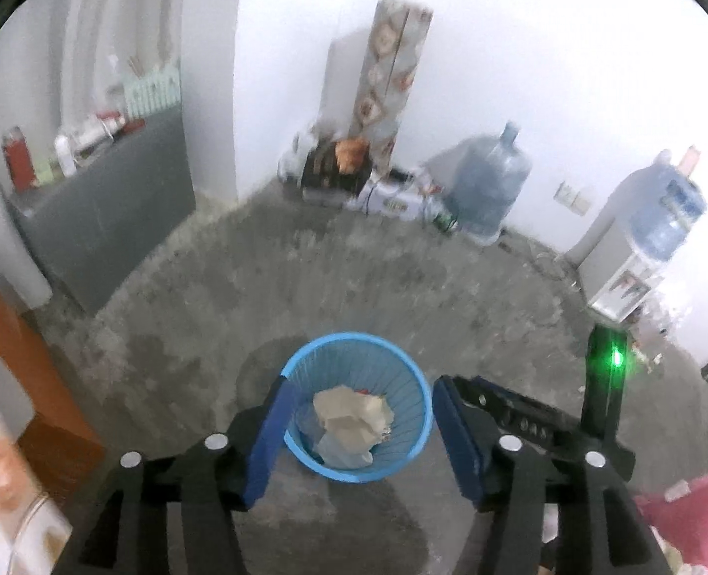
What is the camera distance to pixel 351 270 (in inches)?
37.20

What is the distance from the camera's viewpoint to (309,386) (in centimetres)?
53.6

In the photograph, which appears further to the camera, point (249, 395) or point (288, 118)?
point (288, 118)

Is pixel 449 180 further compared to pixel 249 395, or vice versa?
pixel 449 180

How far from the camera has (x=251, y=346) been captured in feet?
2.341

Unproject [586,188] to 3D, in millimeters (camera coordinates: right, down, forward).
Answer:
(1022, -458, 1001)

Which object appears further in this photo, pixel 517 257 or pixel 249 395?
pixel 517 257

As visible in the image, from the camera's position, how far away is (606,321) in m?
1.031

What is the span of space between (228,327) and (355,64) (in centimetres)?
121.6

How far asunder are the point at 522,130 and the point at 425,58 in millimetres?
482

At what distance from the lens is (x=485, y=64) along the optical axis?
0.856 m

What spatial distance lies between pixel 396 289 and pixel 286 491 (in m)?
0.642

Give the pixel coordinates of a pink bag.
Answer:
(700, 516)

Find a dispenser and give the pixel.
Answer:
(626,269)

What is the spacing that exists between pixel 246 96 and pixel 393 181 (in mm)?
653

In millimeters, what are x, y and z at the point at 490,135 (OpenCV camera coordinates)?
(554, -635, 1047)

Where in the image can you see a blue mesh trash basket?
(420, 398)

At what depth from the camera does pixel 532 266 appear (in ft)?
3.792

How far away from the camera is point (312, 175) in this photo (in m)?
1.014

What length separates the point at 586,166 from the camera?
3.085 feet
